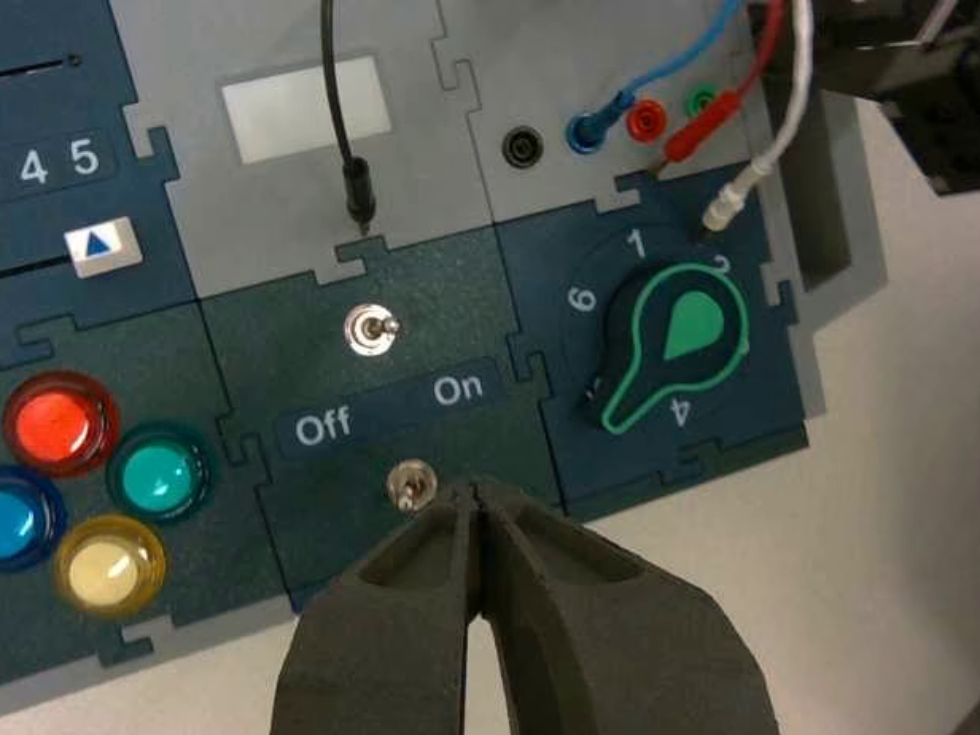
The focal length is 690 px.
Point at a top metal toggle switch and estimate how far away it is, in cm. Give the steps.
Pixel: (371, 331)
Endpoints: (344, 330), (398, 330)
Size in the image = 398 - 344 = 54 px
True size ≈ 1.8 cm
Distance from the camera = focal length · true size / size in the image = 690 · 1.8 / 54 = 23.0 cm
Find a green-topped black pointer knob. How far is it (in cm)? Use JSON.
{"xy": [683, 344], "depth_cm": 22.6}
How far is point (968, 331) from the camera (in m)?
0.370
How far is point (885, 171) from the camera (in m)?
0.353
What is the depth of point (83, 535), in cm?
21.3
